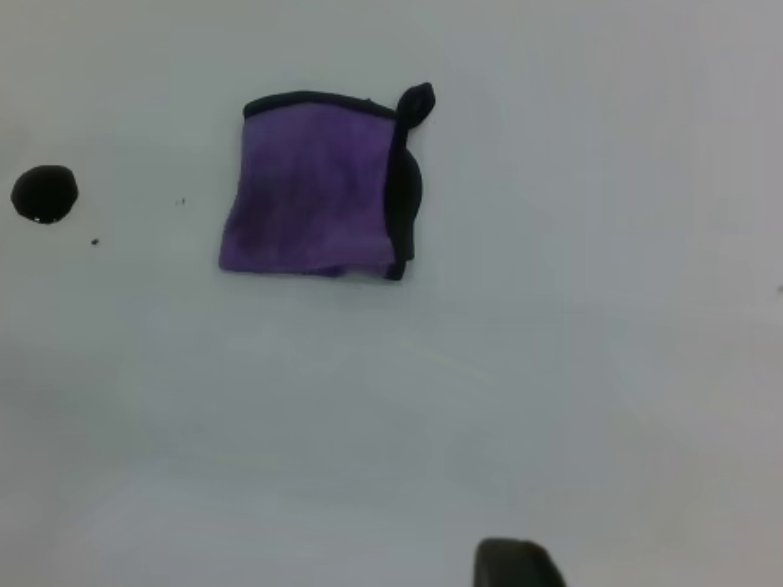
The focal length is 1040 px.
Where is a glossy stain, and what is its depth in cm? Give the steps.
Position in the image: (43, 195)
Endpoints: (12, 194), (78, 194)
Apparent size = 78 - 12 = 66 px
True size ~ 3.8 cm
Depth = focal length * true size / apparent size = 1040 * 3.8 / 66 = 59.9 cm
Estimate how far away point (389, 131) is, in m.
0.603
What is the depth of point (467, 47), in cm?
65.4
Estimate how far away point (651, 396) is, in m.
0.524
